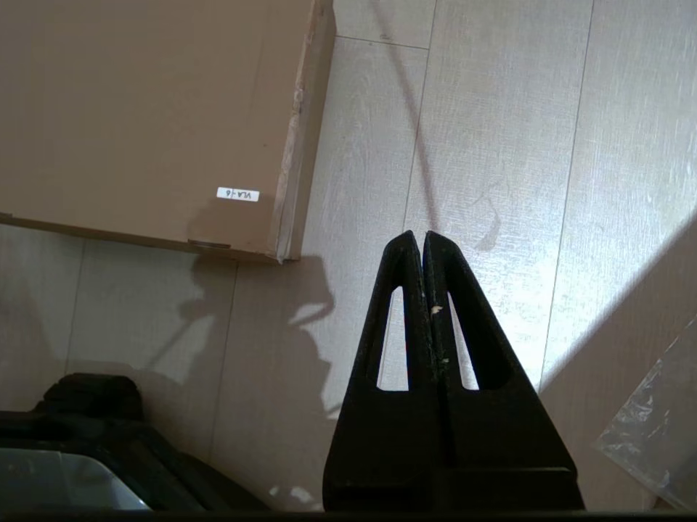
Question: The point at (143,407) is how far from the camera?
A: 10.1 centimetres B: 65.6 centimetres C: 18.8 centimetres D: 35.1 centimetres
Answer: B: 65.6 centimetres

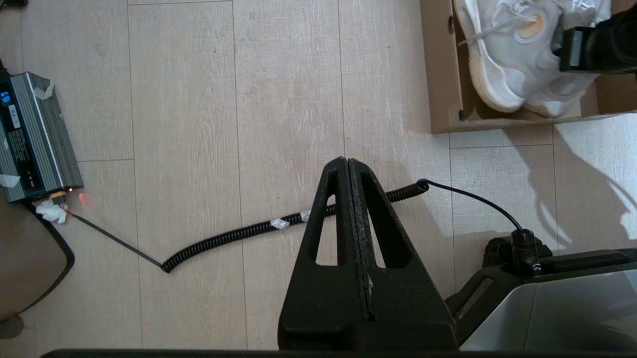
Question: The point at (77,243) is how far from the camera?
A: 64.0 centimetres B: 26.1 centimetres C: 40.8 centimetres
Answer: A: 64.0 centimetres

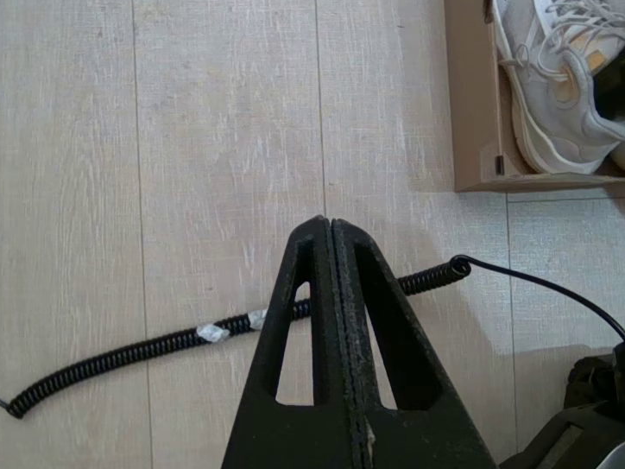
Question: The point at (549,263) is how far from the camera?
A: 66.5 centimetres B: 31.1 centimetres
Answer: A: 66.5 centimetres

